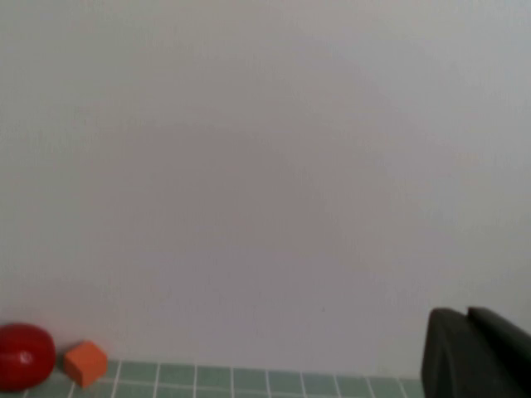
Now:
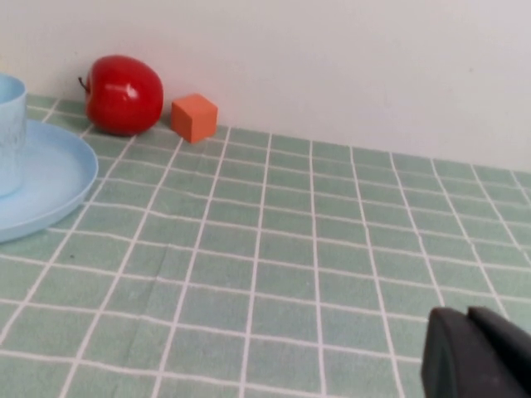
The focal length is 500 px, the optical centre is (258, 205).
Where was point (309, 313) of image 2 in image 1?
out of view
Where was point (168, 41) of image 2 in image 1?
[63, 298]
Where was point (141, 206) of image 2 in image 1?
out of view
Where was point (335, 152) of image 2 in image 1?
[218, 377]
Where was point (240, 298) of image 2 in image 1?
out of view
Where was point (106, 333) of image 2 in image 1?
out of view
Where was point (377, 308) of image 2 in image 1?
out of view
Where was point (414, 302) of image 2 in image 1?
out of view
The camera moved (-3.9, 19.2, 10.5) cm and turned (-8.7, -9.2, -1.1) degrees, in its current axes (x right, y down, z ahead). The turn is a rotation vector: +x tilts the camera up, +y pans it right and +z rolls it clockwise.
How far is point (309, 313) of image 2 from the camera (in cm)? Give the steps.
In image 1: out of view, so can't triangulate
Depth ≈ 36.3 cm
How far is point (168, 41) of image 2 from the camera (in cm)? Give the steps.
In image 1: (63, 298)
Lens distortion: small
Corrected for the turn = (63, 298) rotated by (8.7, 9.2, 1.1) degrees = (152, 216)
Shift in y = 216 − 41 = 175 px
Pixels from centre = 216 − 205 = 11 px
Depth = (focal length × move down − pixels from centre × move ahead) ÷ shift = (500 × 19.2 − 11 × 10.5) ÷ 175 = (9600 − 115.5) ÷ 175 = 9484.5 ÷ 175 = 54.2 cm
